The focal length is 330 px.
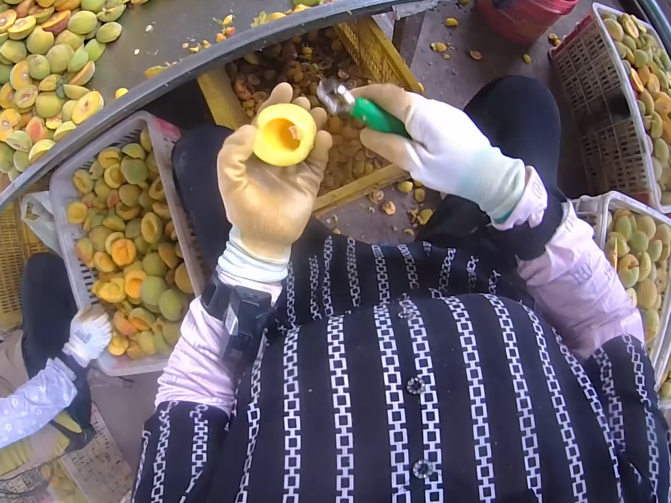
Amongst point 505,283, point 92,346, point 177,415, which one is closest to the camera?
point 177,415

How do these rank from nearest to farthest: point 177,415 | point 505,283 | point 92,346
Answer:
point 177,415 → point 505,283 → point 92,346

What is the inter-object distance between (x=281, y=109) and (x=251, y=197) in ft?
0.272

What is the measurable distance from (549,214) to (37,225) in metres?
1.046

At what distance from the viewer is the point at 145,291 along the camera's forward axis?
1.984ft

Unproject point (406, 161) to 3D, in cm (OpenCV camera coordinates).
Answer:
(5.8, -7.0, 25.1)

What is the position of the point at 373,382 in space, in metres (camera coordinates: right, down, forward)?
(0.026, 0.082, 0.197)

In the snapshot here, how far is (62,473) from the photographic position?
72.1 centimetres

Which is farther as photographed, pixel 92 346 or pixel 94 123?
pixel 92 346

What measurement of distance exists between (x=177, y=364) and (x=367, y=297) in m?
0.198

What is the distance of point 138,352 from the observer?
0.655 meters

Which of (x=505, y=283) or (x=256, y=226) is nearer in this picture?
(x=256, y=226)

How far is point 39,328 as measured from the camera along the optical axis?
0.522 m

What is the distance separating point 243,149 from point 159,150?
15.68 inches

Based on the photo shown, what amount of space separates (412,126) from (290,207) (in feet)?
0.428

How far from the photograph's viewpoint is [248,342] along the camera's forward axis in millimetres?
258

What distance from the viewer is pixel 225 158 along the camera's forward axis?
9.97 inches

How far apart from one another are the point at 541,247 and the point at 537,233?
0.013m

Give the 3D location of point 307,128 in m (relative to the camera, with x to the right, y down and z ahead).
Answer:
(-0.022, -0.107, 0.272)

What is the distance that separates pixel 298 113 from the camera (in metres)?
0.270

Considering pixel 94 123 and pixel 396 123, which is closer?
pixel 396 123

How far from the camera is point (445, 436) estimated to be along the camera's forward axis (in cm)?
16.5

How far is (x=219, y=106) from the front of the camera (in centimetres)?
54.8
